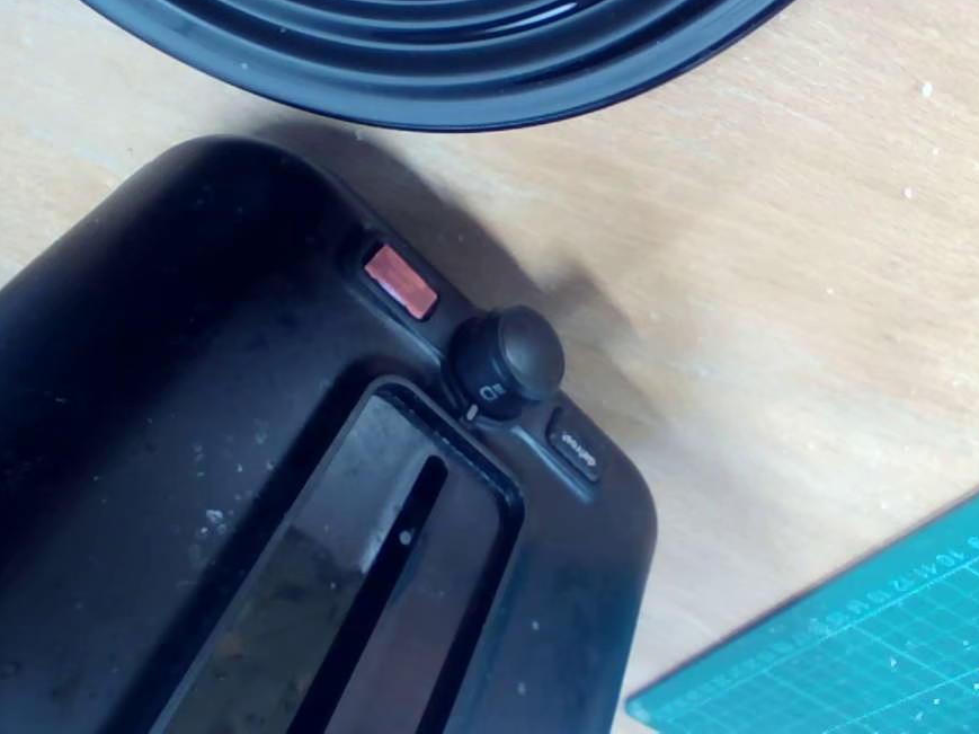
To fit around the knob at (503, 359), the fingers should spread 1.5 in.
Between the black toaster at (174, 462) and the knob at (503, 359), the lens is nearest to the black toaster.
